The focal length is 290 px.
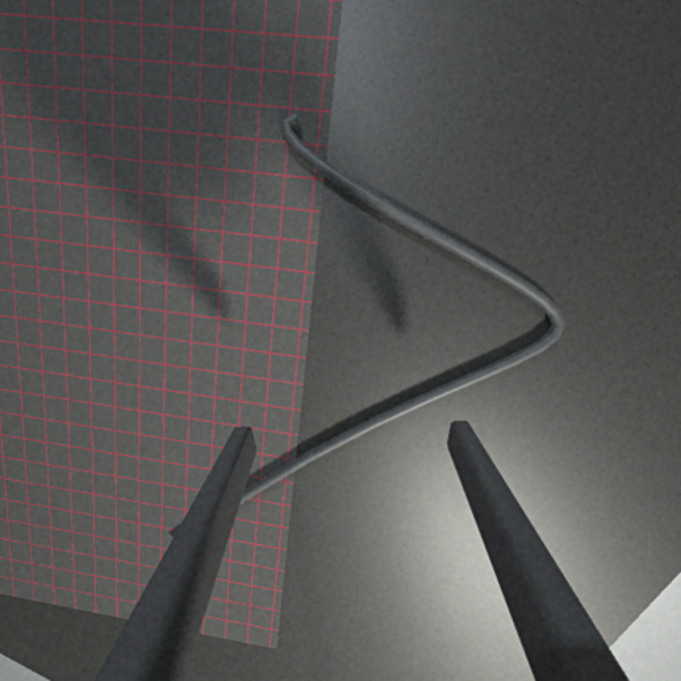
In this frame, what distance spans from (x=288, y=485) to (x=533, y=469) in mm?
144

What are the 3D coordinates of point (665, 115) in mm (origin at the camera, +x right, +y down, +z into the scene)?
(152, -105, 131)

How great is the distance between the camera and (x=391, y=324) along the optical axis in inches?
6.30

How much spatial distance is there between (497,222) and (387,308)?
2.76 inches

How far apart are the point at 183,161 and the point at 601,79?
0.683 feet

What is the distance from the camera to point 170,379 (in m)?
0.180

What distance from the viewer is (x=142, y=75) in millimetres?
155

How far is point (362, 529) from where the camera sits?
0.181m

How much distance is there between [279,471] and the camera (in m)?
0.175

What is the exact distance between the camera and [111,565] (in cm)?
20.6

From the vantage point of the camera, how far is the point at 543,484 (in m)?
0.164

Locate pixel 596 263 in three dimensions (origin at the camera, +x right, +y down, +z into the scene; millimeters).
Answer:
(130, -39, 144)

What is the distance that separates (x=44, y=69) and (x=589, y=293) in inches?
12.16

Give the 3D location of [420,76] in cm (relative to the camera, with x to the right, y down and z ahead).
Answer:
(3.9, -12.7, 14.1)

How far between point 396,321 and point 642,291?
0.124m

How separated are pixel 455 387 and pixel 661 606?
4.316 ft

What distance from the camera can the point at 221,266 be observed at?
16.6 centimetres

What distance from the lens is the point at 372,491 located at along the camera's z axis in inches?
6.94
